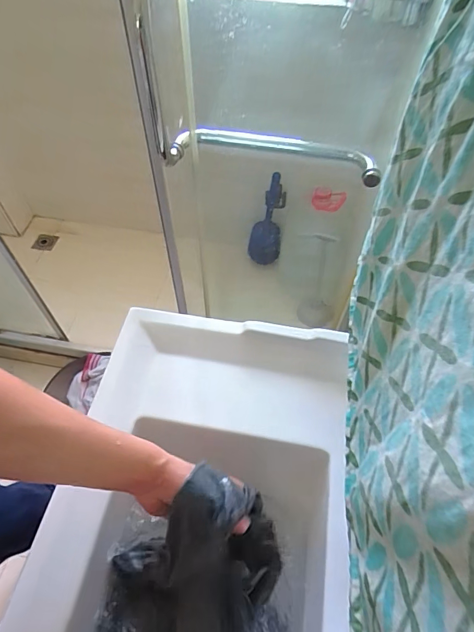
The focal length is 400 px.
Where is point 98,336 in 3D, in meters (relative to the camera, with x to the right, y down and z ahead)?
(-0.686, 0.100, 1.984)

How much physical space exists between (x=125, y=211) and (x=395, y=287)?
5.763 ft

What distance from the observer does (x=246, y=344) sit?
24.88 inches

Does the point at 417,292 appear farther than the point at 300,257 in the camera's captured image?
No

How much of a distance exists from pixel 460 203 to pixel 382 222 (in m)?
0.11

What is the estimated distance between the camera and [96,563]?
0.55m

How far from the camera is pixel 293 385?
0.62 metres

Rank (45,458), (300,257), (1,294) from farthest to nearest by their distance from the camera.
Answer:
1. (300,257)
2. (1,294)
3. (45,458)

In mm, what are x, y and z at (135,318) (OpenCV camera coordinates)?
(-165, 5, 650)

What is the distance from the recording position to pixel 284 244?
1701mm

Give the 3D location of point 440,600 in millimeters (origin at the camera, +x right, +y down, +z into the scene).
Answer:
(77, 107, 150)

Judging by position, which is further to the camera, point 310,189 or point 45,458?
point 310,189

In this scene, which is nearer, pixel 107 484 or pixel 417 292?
pixel 417 292

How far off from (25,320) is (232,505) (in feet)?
4.05

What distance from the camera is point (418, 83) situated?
0.26 m

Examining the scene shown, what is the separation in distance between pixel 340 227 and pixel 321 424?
3.493ft

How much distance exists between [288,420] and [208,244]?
4.411 ft

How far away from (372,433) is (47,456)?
0.30 m

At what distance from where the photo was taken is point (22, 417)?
36.7 centimetres

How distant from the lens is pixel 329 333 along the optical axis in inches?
23.99

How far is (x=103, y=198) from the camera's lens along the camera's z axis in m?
1.84

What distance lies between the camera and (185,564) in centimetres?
47.0

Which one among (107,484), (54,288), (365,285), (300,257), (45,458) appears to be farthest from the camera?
(54,288)
